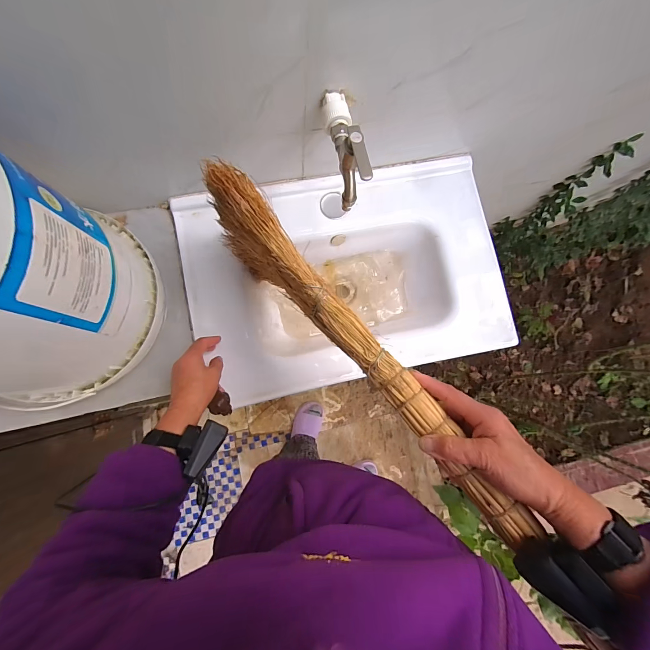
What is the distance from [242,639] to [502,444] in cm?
24.5

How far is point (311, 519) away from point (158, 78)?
70.7 centimetres

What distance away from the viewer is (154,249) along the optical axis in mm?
591

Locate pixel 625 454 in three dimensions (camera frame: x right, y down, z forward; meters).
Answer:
(1.186, 0.513, 1.265)

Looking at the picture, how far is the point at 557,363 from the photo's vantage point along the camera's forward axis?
4.694ft

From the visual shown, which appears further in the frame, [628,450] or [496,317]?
[628,450]

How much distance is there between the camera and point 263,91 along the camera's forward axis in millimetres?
416

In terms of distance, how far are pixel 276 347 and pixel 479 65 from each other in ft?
2.871

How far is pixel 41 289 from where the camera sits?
1.046 ft

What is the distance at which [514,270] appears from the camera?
4.673 ft

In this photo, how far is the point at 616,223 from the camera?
4.126ft

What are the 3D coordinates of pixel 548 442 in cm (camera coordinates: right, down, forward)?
(93.5, 49.0, 133.6)

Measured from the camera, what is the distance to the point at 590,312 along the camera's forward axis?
146.1 centimetres

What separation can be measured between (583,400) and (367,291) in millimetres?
1312

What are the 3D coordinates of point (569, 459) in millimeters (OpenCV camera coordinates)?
(990, 543, 1295)

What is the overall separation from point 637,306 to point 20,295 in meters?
2.113

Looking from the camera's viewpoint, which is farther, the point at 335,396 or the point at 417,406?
the point at 335,396

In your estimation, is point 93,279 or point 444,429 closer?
point 444,429

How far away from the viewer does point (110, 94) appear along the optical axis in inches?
19.62

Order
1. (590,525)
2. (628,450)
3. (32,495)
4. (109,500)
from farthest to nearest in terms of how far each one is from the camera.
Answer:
(628,450) → (32,495) → (109,500) → (590,525)

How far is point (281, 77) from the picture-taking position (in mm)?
404

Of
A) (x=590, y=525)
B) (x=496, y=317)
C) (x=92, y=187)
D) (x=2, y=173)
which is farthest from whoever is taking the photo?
(x=496, y=317)

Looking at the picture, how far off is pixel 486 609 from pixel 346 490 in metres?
0.191
